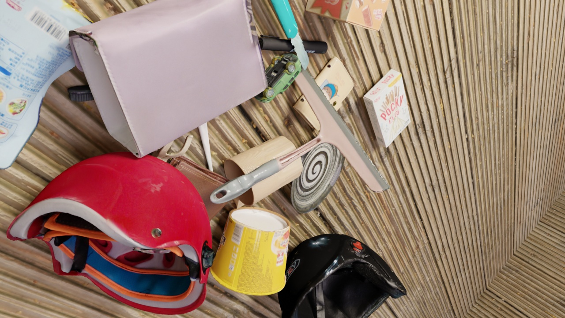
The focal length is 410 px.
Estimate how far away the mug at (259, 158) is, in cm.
68.2
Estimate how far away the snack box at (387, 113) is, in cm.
83.9
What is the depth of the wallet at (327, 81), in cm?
72.7
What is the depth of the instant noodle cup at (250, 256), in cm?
70.7
